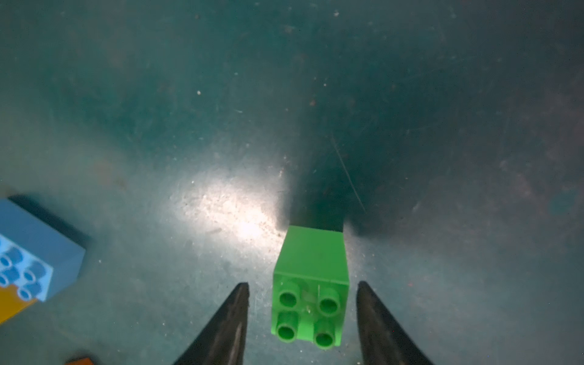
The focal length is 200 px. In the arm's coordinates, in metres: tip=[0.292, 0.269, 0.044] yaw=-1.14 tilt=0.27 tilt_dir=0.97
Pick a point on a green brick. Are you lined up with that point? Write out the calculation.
Green brick: at (311, 252)
Where the gripper would land: (298, 295)
Offset right in the image ≈ 0.006 m
Offset up in the image ≈ 0.017 m
Image right, in the arm's axes = (cos(yaw), sin(yaw)) = (cos(-1.14), sin(-1.14)) = (0.418, -0.909)
Image up, in the arm's axes = (-sin(yaw), cos(yaw)) = (0.909, 0.418)
Move = offset right × image right + offset up × image up = 0.006 × (0.418, -0.909) + 0.017 × (0.909, 0.418) = (0.018, 0.002) m
New position = tip + move = (0.292, 0.269) + (0.018, 0.002) = (0.310, 0.271) m
Distance to move = √(0.018² + 0.002²) = 0.018 m
Lined up (within 0.02 m)? 0.018 < 0.02, so yes
